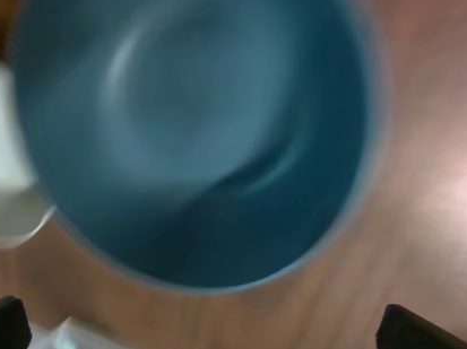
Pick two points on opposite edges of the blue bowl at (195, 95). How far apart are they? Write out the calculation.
Actual span ≈ 17.0 cm
Edge pixels: (26, 144), (371, 144)
Apparent span = 371 - 26 = 345 px
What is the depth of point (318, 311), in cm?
24.0
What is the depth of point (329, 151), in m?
0.184
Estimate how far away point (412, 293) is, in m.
0.215
